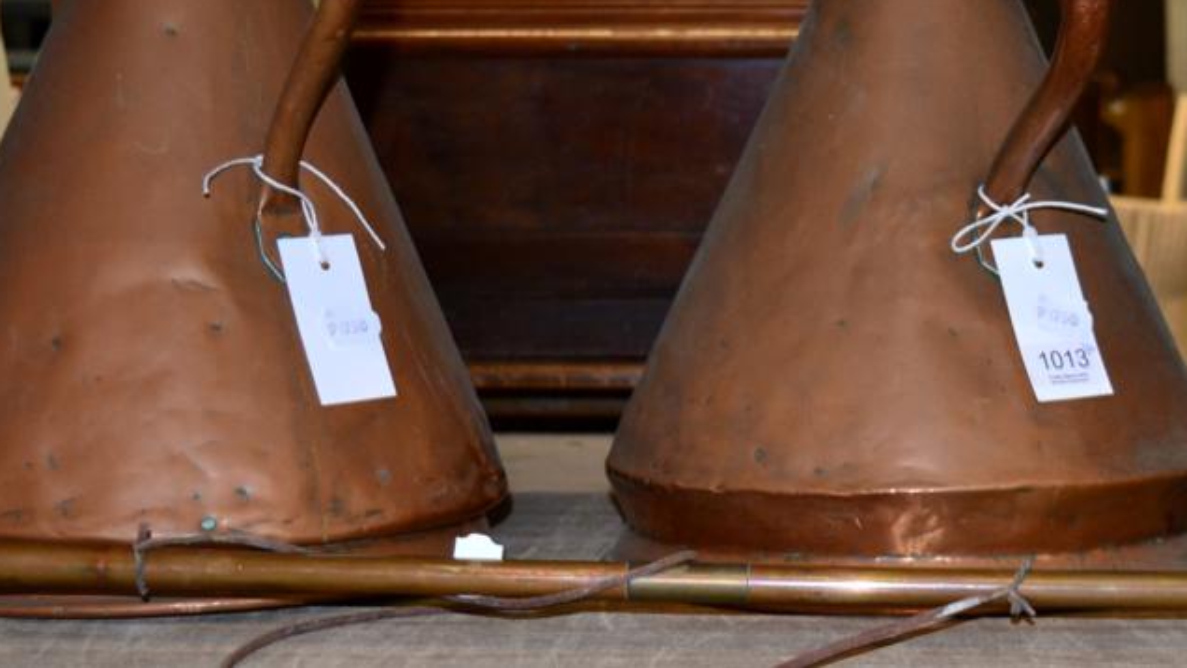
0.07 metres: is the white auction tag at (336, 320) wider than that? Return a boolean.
false
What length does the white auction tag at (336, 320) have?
0.08 metres
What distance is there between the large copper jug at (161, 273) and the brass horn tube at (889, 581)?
0.38 metres
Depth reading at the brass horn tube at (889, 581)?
1.49 metres
